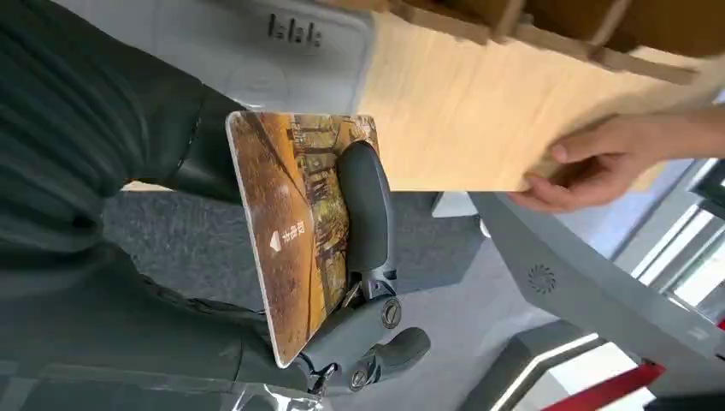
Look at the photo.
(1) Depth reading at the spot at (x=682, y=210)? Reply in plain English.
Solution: Somewhere near 87.0 inches.
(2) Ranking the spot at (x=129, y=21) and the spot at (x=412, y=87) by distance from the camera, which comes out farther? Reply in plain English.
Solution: The spot at (x=412, y=87) is further.
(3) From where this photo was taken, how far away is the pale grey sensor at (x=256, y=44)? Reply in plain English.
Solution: 6.4 inches, roughly.
